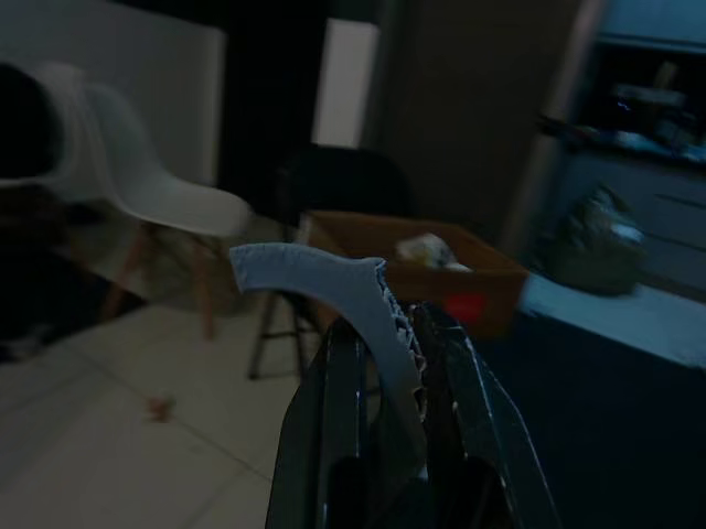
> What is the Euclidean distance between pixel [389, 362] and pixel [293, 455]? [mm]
About 24 millimetres
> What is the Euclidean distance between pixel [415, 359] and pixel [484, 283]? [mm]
About 894 millimetres
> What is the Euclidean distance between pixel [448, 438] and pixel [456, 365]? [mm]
About 12 millimetres
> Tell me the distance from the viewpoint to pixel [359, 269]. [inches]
About 3.3 inches
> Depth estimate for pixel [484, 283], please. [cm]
About 94.3 centimetres
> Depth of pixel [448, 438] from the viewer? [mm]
About 71 millimetres
